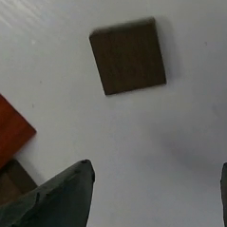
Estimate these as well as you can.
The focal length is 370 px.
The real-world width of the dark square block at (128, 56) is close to three centimetres.
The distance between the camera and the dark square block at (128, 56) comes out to seventeen centimetres.
